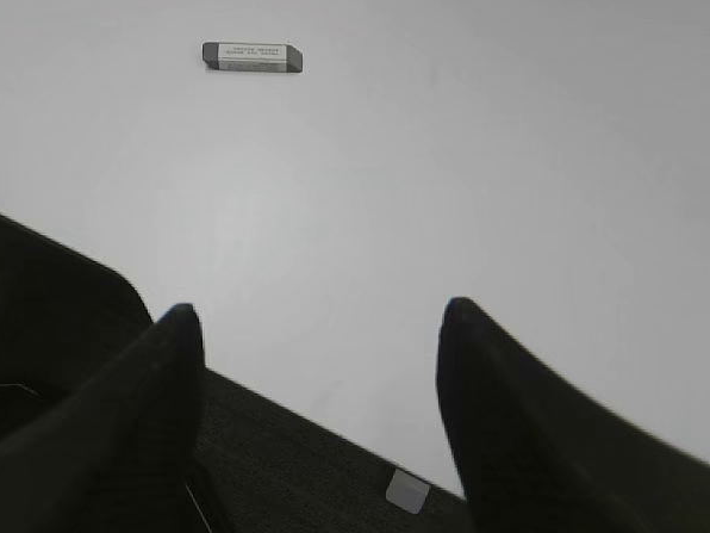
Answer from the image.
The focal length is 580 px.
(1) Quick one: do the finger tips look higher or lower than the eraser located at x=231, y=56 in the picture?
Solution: The finger tips are lower in the picture.
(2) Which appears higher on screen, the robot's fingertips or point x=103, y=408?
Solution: In the image, the robot's fingertips appear higher than point x=103, y=408.
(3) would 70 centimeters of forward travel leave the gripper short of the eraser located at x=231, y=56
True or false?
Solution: false
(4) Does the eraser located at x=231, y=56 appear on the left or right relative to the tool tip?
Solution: That's left.
